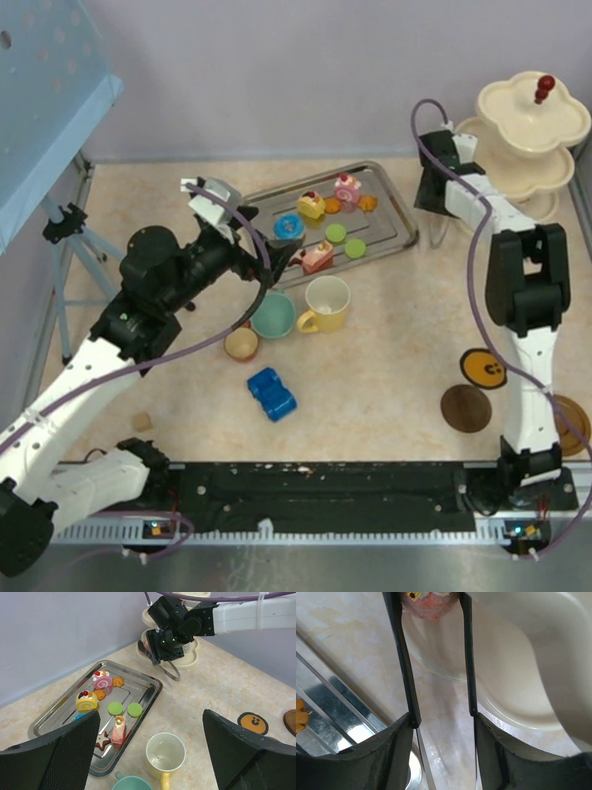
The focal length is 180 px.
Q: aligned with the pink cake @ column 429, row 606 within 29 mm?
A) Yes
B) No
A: B
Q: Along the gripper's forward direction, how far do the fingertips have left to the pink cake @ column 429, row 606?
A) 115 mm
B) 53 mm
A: B
